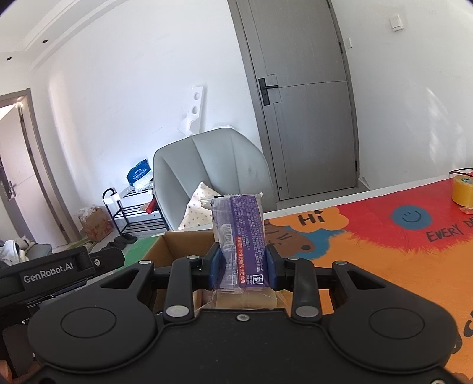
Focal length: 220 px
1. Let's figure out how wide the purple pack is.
Approx. 2.7 cm
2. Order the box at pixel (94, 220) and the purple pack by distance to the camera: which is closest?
The purple pack
